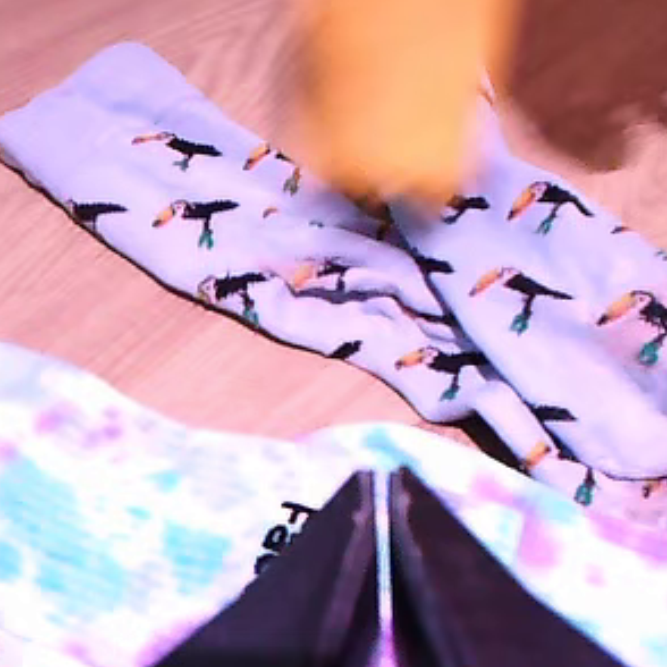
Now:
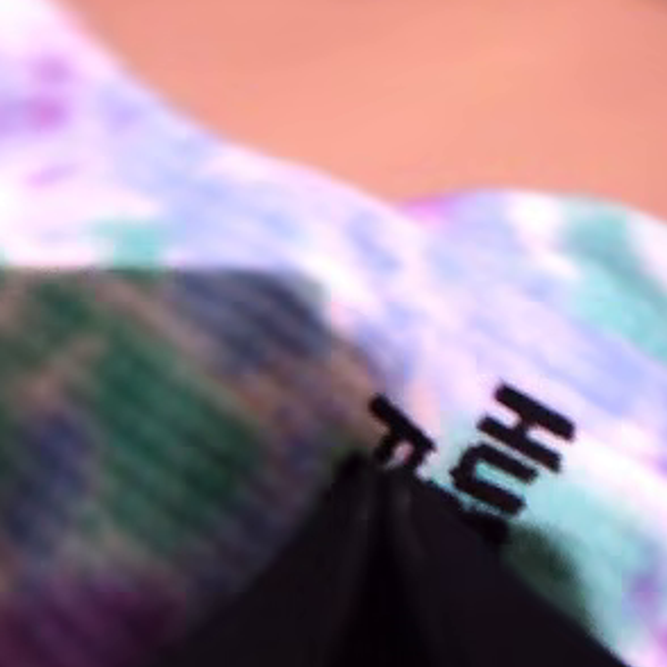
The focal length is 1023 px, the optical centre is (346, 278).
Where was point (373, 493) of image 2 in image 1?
on the gripper
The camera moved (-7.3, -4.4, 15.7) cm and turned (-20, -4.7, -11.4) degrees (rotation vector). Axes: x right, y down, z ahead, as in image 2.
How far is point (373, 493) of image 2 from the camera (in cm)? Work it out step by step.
In image 1: it moves with the camera, so can't triangulate
Depth by eye ≈ 12.2 cm
